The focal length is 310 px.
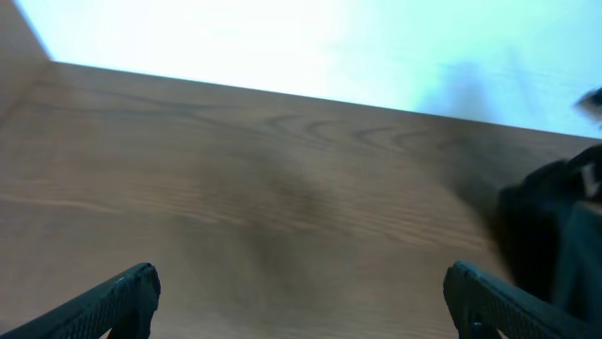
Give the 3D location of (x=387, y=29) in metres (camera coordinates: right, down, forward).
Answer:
(0.167, -0.279, 0.606)

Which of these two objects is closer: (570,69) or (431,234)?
(431,234)

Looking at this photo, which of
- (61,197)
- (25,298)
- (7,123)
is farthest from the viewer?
(7,123)

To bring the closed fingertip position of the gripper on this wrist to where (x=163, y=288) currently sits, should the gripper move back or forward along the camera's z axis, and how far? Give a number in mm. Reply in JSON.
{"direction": "forward", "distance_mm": 374}

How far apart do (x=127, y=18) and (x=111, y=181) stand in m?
0.331

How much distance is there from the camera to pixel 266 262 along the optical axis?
0.513 m

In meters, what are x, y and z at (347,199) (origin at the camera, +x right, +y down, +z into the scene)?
(0.087, 0.058, 0.603)

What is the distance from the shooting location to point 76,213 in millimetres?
514

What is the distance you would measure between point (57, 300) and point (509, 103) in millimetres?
979

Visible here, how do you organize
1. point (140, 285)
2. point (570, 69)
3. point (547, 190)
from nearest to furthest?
point (140, 285) < point (547, 190) < point (570, 69)

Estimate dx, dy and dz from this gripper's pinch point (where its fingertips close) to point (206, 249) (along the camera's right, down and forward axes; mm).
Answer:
(-161, 100, 417)

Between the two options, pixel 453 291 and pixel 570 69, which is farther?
pixel 570 69

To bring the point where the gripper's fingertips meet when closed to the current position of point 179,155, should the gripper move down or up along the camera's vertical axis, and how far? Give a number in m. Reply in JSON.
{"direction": "up", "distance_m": 0.061}

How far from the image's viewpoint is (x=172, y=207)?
545mm

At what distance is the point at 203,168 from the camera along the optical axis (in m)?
0.599

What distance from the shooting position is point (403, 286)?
1.706 ft

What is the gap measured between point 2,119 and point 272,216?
0.571 m

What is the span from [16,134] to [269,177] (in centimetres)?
49.5

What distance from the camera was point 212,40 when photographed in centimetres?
64.5

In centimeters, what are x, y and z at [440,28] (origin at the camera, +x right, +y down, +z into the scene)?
(27.1, -27.7, 59.7)

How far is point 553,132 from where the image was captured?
80.0cm

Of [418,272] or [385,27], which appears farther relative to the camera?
[385,27]

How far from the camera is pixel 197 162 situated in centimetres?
60.3

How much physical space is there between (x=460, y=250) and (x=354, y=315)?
24.7 cm

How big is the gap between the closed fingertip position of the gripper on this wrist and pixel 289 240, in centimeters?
45.4

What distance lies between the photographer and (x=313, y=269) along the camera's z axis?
0.517m

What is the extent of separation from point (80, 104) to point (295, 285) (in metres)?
0.585
